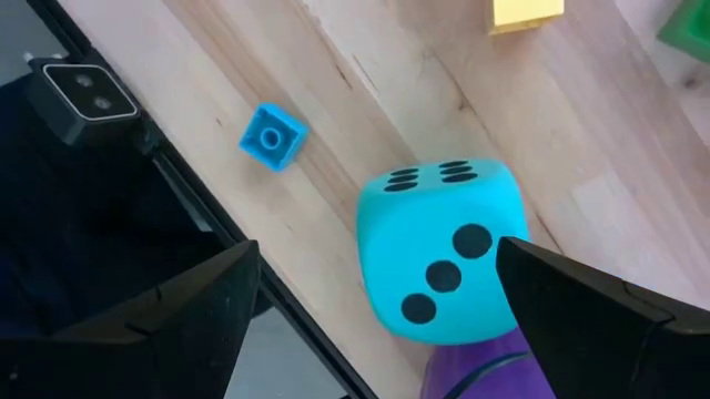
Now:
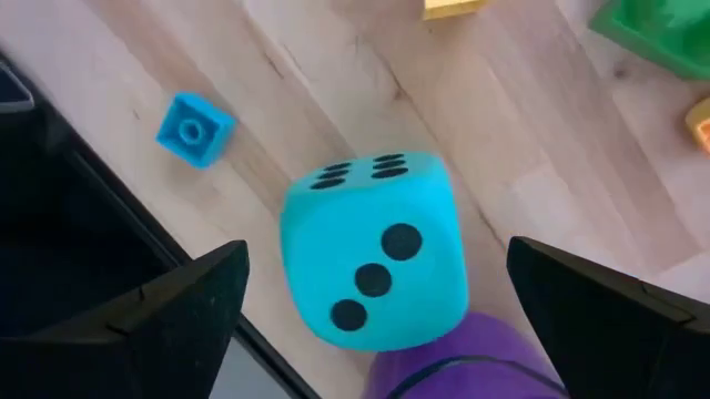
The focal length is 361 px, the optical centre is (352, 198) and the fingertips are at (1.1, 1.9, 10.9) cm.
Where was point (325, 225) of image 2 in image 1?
[400, 224]
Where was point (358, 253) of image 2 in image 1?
[430, 250]
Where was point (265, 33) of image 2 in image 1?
[338, 48]
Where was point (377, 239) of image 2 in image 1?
[449, 238]
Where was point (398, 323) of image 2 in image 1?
[466, 318]
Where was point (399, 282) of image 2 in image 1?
[468, 279]
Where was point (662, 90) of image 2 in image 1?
out of view
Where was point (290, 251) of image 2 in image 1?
[365, 247]
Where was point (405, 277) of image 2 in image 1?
[474, 275]
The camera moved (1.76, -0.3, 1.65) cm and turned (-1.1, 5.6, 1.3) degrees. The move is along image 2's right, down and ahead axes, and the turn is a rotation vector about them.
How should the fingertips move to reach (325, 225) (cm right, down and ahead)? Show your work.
In image 1: (400, 224)
Lens distortion: small
Corrected for the turn = (400, 224) rotated by (1.1, -5.6, -1.3) degrees = (365, 216)
Parallax in x = 365 - 325 = 40 px
Pixels from centre = 365 - 352 = 13 px
Depth = (focal length * move right - pixels from centre * move ahead) / parallax = (361 * 1.76 - 13 * 1.65) / 40 = (635.36 - 21.45) / 40 = 613.91 / 40 = 15.3 cm
Right of the camera = (x - centre x) * depth / focal length = (325 - 352) * 15.3 / 361 = -1.1 cm
Down from the camera = (y - centre y) * depth / focal length = (225 - 198) * 15.3 / 361 = 1.1 cm
From the fingertips = (right, down, depth) - fingertips = (-1.1, 1.1, 15.3) - (1.1, 1.9, 10.9) = (-2.2, -0.8, 4.4) cm
Between the fingers? no
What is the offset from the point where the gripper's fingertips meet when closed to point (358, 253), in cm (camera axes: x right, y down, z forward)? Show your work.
In image 1: (430, 250)
Lens distortion: small
Corrected for the turn = (430, 250) rotated by (1.1, -5.6, -1.3) degrees = (395, 241)
Parallax in x = 395 - 358 = 37 px
Pixels from centre = 395 - 352 = 43 px
Depth = (focal length * move right - pixels from centre * move ahead) / parallax = (361 * 1.76 - 43 * 1.65) / 37 = (635.36 - 70.95) / 37 = 564.41 / 37 = 15.3 cm
Right of the camera = (x - centre x) * depth / focal length = (358 - 352) * 15.3 / 361 = 0.3 cm
Down from the camera = (y - centre y) * depth / focal length = (253 - 198) * 15.3 / 361 = 2.3 cm
From the fingertips = (right, down, depth) - fingertips = (0.3, 2.3, 15.3) - (1.1, 1.9, 10.9) = (-0.8, 0.4, 4.4) cm
Between the fingers? no
